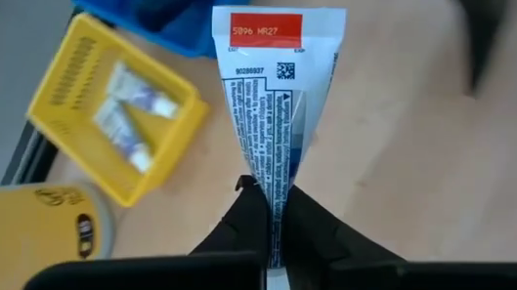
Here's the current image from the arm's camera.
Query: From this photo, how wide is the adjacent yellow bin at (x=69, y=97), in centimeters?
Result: About 15.0 cm, judging by the image.
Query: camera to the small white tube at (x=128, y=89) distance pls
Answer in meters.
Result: 0.318 m from the camera.
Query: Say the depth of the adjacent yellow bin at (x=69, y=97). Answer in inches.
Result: 12.8 in from the camera.
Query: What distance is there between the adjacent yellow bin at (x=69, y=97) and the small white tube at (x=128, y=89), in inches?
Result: It's about 2.5 in.
